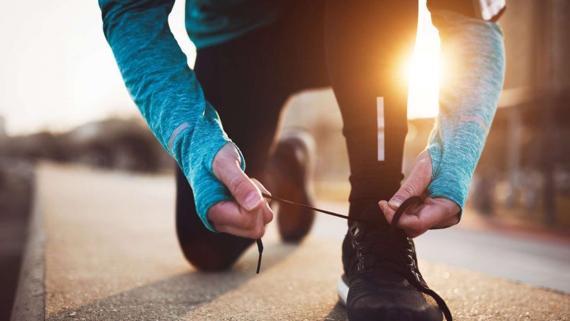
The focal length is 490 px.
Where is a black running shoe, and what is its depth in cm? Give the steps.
Location: (293, 183)
Edge pixels: (291, 130), (293, 241)
Size in the image = sqrt((293 - 291)^2 + (241 - 130)^2) = 111 px
Actual size ≈ 24.0 cm
Depth = focal length * actual size / size in the image = 490 * 24.0 / 111 = 105.9 cm
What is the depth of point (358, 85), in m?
0.565
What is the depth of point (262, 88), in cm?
87.6
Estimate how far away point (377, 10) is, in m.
0.561
